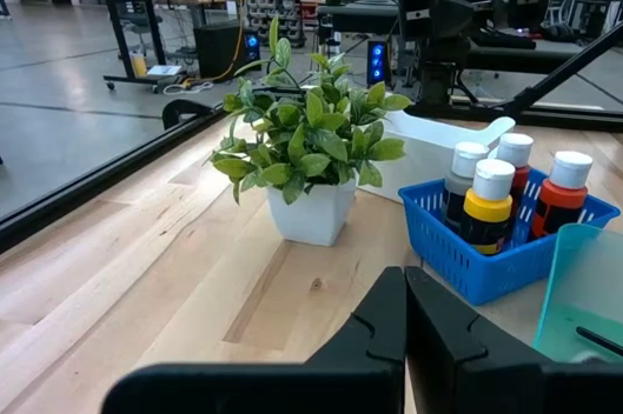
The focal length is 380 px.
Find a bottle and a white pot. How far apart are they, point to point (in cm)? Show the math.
Bottle: pixel (486, 215), depth ≈ 27.9 cm
White pot: pixel (309, 219), depth ≈ 33.4 cm
Gap across the image ≈ 13.8 cm
Depth gap = 33.4 - 27.9 = 5.5 cm
Straight-line distance = √(gap across the image² + depth gap²) = √(13.8² + 5.5²) = 14.9 cm
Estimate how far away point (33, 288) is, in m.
0.29
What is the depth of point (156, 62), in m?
4.17
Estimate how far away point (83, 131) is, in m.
2.98
